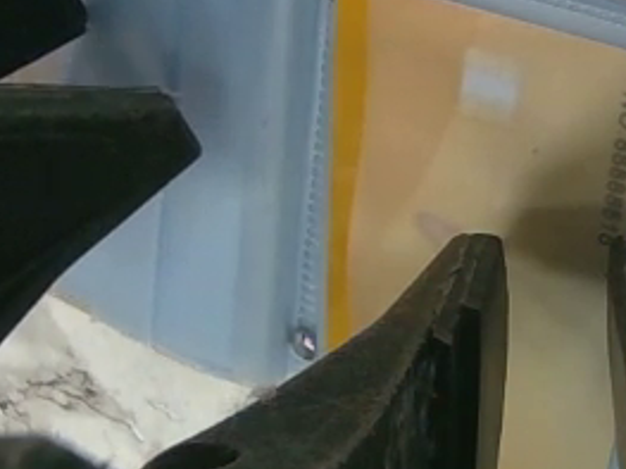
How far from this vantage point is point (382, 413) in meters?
0.086

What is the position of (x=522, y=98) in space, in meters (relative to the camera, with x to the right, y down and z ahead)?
(0.031, -0.020, 0.152)

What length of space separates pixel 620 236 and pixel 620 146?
0.014m

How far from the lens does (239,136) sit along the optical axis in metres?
0.195

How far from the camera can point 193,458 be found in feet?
0.259

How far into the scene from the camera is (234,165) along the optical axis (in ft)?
0.653

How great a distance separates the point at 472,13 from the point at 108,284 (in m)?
0.116

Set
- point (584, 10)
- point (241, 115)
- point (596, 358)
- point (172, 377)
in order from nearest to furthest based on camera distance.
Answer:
point (584, 10) → point (596, 358) → point (241, 115) → point (172, 377)

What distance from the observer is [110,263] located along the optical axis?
0.235 m

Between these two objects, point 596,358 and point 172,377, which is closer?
point 596,358

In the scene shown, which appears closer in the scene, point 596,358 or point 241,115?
point 596,358

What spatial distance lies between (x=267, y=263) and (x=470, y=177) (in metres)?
0.054

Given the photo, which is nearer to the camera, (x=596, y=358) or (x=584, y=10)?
(x=584, y=10)

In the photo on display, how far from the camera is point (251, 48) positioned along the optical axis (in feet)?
0.609

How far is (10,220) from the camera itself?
0.162 meters

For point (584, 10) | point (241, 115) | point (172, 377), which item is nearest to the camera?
point (584, 10)

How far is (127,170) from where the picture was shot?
169mm

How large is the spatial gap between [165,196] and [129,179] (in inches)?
1.72

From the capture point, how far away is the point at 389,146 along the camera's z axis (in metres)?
0.172

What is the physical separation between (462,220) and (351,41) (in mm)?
34

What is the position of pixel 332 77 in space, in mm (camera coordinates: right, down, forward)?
(3, -26, 176)

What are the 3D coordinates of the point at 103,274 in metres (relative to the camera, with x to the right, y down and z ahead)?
(-0.042, 0.008, 0.238)

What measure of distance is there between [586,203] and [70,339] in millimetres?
156
